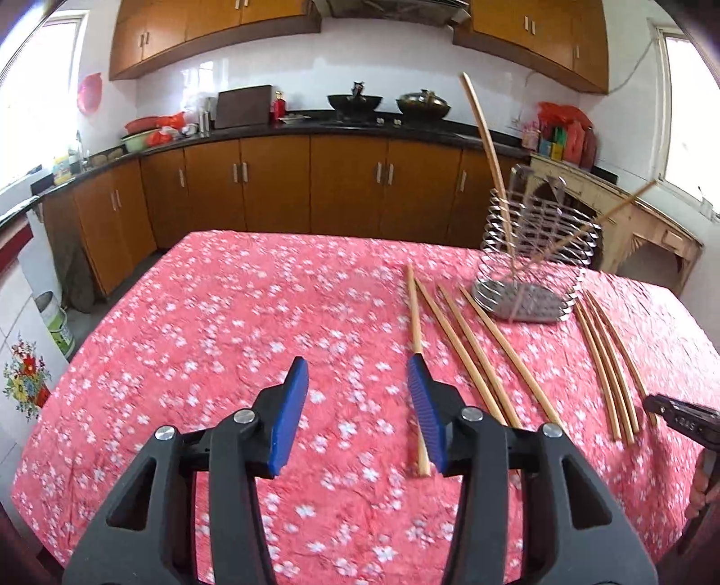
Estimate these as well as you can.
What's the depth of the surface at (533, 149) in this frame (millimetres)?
1440 mm.
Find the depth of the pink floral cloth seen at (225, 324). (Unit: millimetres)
239 mm.
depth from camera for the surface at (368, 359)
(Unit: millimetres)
221 mm.
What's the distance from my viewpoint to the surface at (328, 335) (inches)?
9.5 in.
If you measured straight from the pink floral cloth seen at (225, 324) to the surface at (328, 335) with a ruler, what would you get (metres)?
0.100 m.
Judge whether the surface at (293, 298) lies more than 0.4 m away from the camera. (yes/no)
No.
